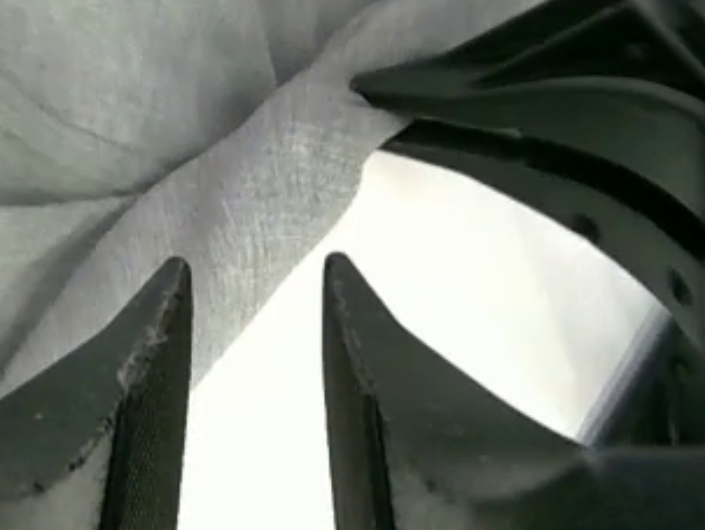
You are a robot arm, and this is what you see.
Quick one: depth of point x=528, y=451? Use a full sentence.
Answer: From the lens, point x=528, y=451 is about 7.9 centimetres away.
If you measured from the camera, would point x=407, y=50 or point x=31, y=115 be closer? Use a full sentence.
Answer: Of point x=407, y=50 and point x=31, y=115, the camera is closer to point x=31, y=115.
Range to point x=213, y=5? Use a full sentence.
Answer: The distance between the camera and point x=213, y=5 comes out to 27.0 centimetres.
